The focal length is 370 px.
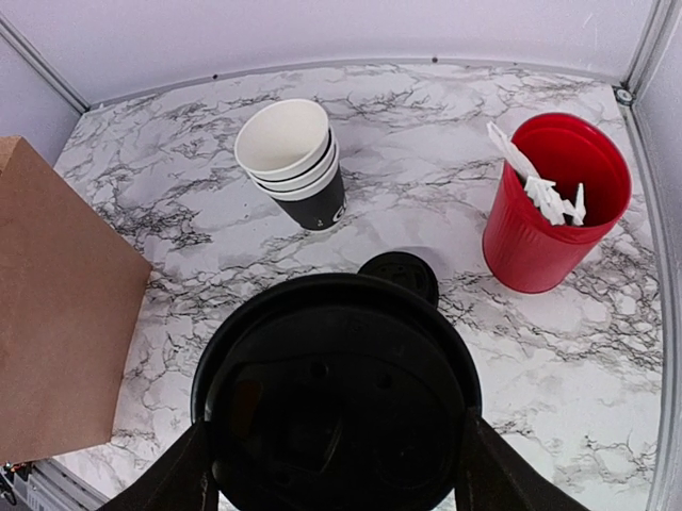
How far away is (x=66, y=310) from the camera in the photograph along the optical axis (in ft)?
0.954

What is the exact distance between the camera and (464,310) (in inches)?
13.98

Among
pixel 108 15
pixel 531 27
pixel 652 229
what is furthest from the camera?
pixel 108 15

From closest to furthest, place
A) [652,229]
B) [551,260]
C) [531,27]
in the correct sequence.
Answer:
[551,260] < [652,229] < [531,27]

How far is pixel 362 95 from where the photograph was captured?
1.654 ft

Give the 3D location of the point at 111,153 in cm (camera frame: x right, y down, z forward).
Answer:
(-43.3, -19.3, 61.5)

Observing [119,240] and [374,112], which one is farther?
[374,112]

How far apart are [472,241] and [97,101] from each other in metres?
0.916

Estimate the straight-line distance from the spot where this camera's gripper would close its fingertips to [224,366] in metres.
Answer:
0.037

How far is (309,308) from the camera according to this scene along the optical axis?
3.97 inches

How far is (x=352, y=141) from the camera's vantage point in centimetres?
47.3

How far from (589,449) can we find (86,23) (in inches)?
40.15

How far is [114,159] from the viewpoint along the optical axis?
0.605 metres

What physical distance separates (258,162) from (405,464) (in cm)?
30.0

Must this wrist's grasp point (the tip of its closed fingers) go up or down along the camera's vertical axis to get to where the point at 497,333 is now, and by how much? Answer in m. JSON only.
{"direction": "down", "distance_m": 0.030}

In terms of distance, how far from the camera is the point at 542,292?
0.338 meters

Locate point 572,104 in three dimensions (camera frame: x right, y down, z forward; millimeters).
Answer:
(342, -210, 416)

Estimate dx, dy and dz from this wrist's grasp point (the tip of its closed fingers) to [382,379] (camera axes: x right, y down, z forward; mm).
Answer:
(12, -18, 1)

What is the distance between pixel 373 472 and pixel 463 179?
0.383 meters

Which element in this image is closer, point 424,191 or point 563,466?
point 563,466

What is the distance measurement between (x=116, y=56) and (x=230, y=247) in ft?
1.783

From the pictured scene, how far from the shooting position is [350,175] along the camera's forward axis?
0.452m

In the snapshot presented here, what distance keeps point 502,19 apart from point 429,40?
121 mm

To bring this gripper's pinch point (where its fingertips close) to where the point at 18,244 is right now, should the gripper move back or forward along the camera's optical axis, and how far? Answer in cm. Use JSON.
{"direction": "forward", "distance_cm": 12.0}

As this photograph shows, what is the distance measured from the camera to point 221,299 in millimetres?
427

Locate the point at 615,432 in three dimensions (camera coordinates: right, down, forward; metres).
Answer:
(0.285, 0.181, 0.262)
